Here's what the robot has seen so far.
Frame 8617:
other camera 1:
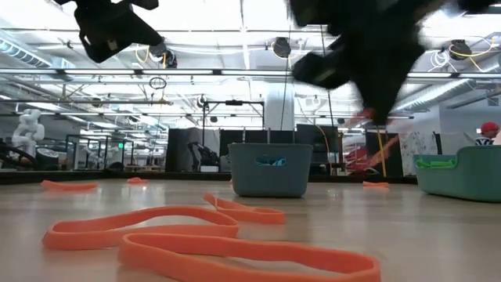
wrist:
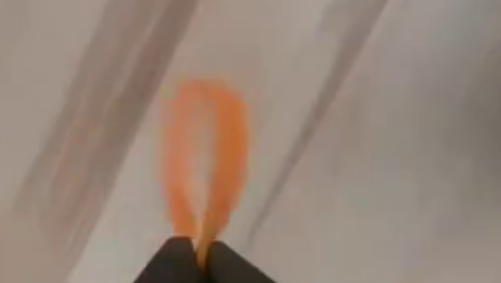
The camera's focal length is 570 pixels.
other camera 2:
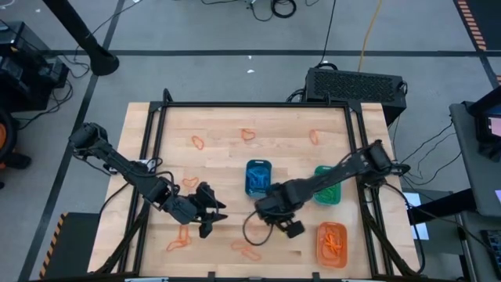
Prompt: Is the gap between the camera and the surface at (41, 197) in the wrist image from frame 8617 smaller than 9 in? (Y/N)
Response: Y

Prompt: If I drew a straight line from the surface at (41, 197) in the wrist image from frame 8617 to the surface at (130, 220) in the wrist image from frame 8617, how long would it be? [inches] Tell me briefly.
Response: About 1.2 in apart.

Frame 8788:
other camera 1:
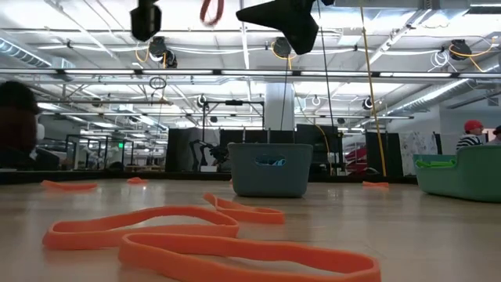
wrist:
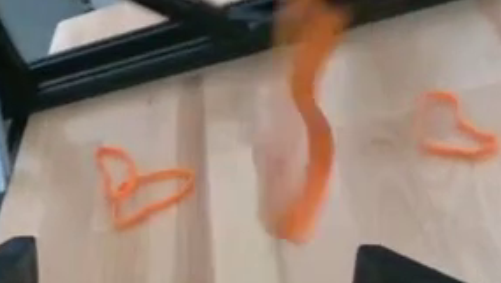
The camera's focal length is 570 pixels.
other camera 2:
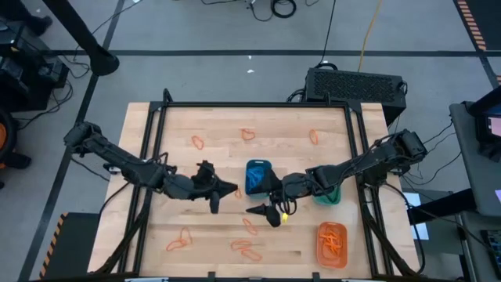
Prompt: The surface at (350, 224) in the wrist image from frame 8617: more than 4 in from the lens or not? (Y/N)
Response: Y

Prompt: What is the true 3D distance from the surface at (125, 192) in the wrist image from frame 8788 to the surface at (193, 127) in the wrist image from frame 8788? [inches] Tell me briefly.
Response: Around 3.3 in, point to point.

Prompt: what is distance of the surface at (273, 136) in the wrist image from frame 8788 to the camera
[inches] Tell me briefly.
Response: It's about 17.8 in away.

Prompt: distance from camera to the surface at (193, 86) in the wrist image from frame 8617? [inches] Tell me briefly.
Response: About 6.7 in.

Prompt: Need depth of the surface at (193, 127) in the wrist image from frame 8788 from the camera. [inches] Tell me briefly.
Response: Estimated at 19.0 in.

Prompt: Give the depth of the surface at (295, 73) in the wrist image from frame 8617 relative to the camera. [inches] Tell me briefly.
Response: Estimated at 6.7 in.

